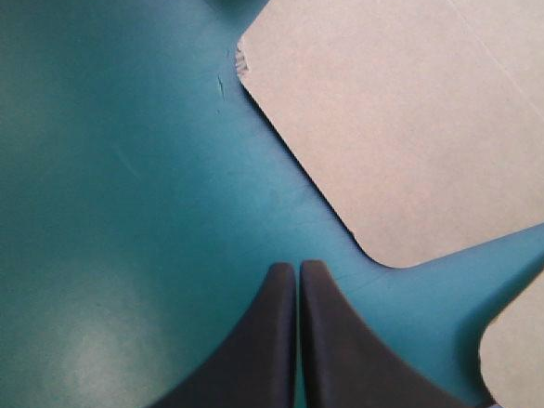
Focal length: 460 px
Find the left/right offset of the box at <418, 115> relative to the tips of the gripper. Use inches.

right 2.2

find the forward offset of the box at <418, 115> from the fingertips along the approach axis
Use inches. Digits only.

4.1

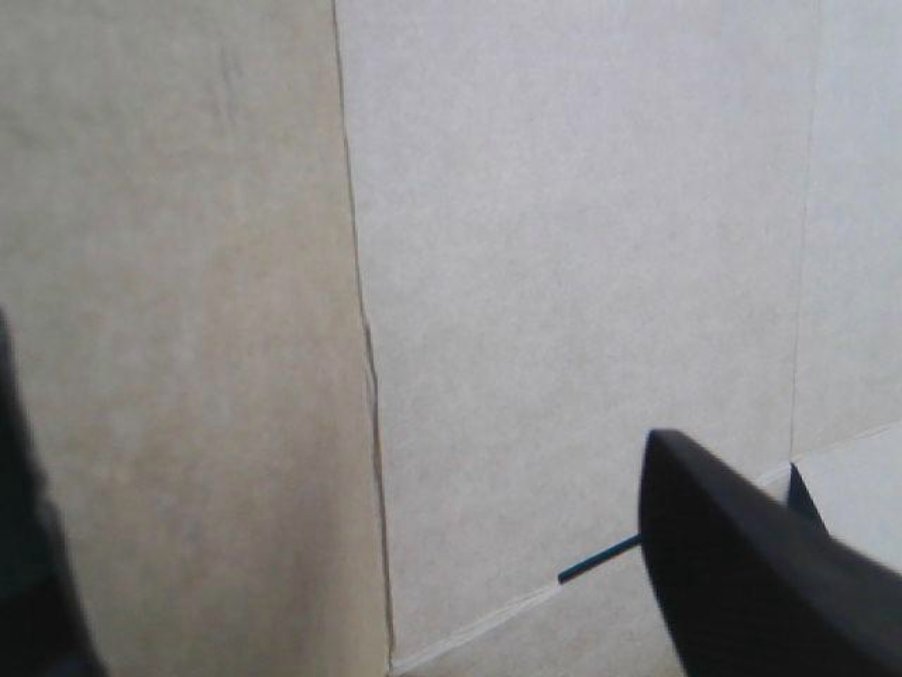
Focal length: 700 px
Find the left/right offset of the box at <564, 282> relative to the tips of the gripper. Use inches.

right 1.3

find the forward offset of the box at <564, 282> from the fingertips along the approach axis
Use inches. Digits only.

3.4

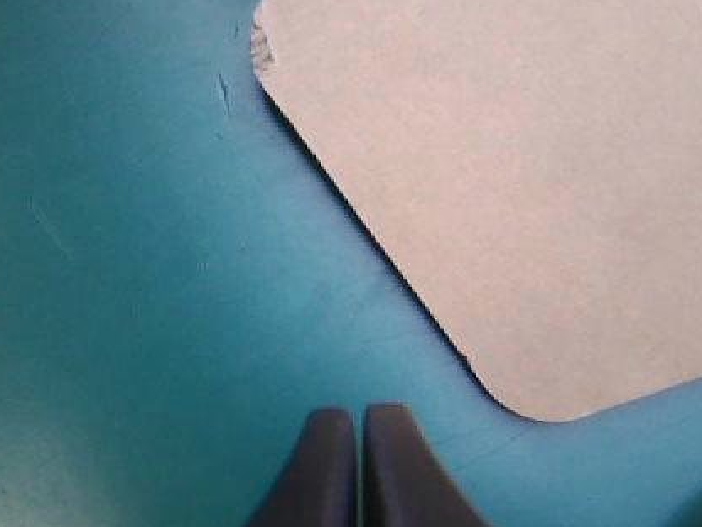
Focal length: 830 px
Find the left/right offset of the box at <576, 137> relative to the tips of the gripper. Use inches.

right 2.2

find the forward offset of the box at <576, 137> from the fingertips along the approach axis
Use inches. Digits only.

4.0

